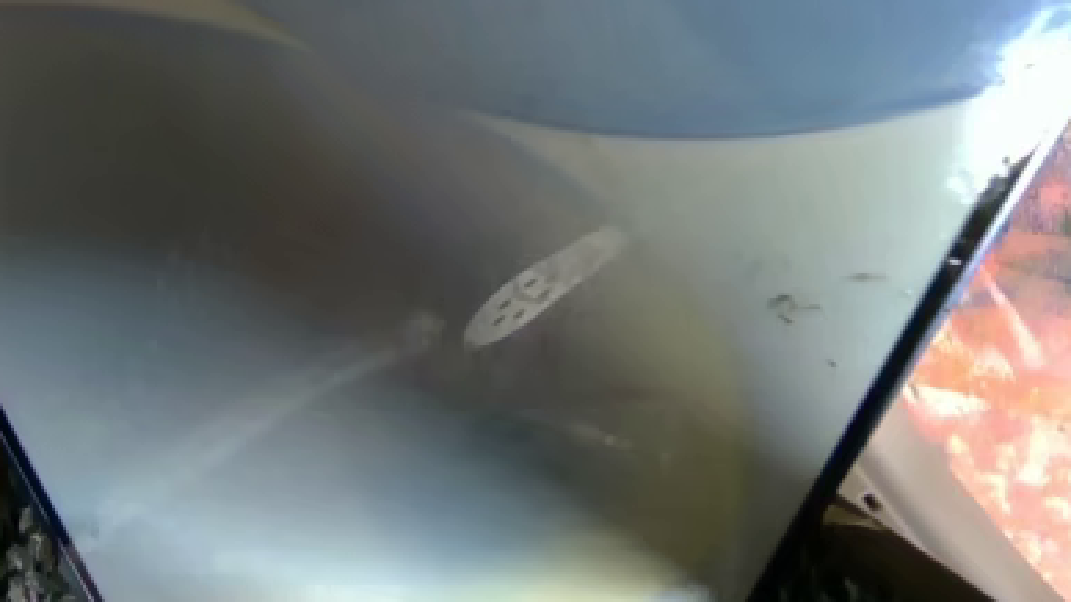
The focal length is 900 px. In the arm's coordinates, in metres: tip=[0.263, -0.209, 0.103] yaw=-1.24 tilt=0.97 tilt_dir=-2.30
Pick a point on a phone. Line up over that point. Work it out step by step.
Phone: at (451, 75)
Spot straight below the gripper: (414, 518)
Error right in the picture ~ 0.019 m
Error up in the picture ~ 0.049 m
Picture right, in the arm's axes = (cos(yaw), sin(yaw)) = (cos(-1.24), sin(-1.24)) = (0.325, -0.946)
Picture up, in the arm's axes = (-sin(yaw), cos(yaw)) = (0.946, 0.325)
Move = error right * picture right + error up * picture up = 0.019 * (0.325, -0.946) + 0.049 * (0.946, 0.325) = (0.053, -0.002) m
Goal = tip + move = (0.263, -0.209) + (0.053, -0.002) = (0.316, -0.211) m
Distance to move = sqrt(0.053**2 + (-0.002)**2) = 0.053 m
Lined up to begin with (within 0.02 m)? 0.053 >= 0.02, so no
